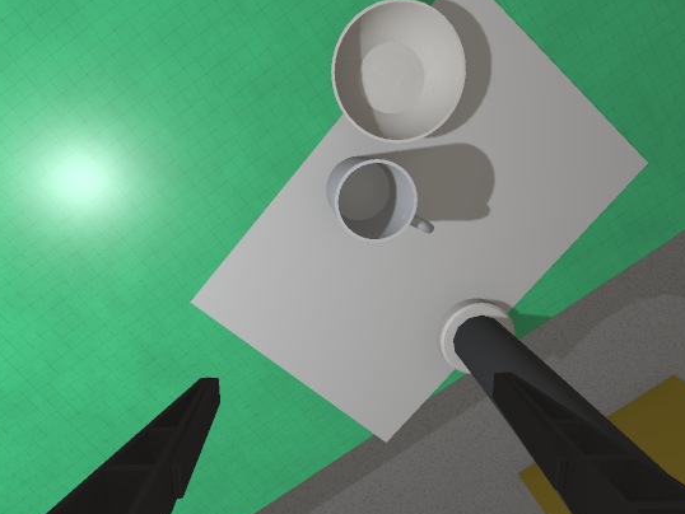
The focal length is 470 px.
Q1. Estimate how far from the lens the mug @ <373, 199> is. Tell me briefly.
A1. Relative to the camera, the mug @ <373, 199> sits at a depth of 0.516m.

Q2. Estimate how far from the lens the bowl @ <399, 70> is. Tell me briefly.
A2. Relative to the camera, the bowl @ <399, 70> sits at a depth of 0.487m.

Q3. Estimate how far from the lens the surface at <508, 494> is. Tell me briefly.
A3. Relative to the camera, the surface at <508, 494> sits at a depth of 1.700m.

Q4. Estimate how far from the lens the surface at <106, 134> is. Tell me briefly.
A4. Relative to the camera, the surface at <106, 134> sits at a depth of 0.478m.

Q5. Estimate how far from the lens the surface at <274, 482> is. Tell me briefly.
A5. Relative to the camera, the surface at <274, 482> sits at a depth of 0.594m.

